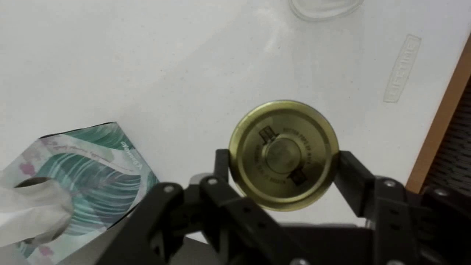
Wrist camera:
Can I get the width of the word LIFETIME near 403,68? 2.1 centimeters
